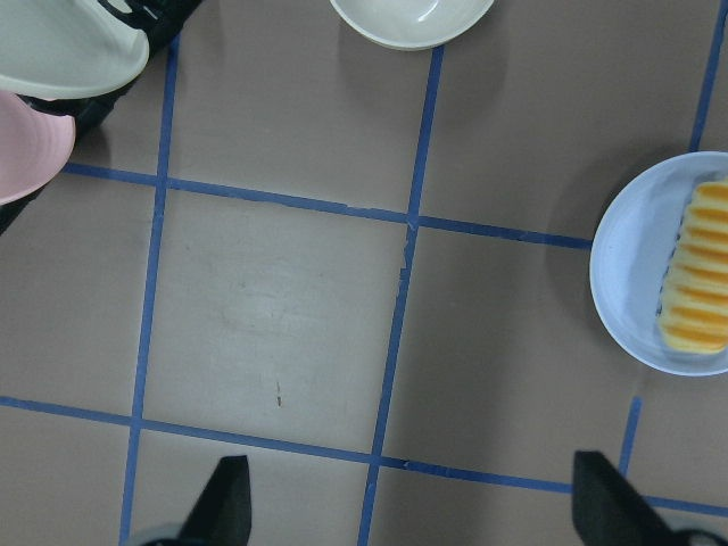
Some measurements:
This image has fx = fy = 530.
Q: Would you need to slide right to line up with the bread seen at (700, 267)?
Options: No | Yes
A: Yes
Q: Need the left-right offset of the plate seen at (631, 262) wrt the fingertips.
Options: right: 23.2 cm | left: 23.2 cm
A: right: 23.2 cm
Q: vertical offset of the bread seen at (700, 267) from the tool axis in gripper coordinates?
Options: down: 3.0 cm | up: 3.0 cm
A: up: 3.0 cm
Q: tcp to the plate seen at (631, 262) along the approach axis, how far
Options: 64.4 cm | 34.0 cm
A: 34.0 cm
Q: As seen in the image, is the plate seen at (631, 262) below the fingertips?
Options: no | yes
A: no
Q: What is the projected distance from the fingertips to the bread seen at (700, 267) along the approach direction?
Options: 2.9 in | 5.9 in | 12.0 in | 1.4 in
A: 12.0 in
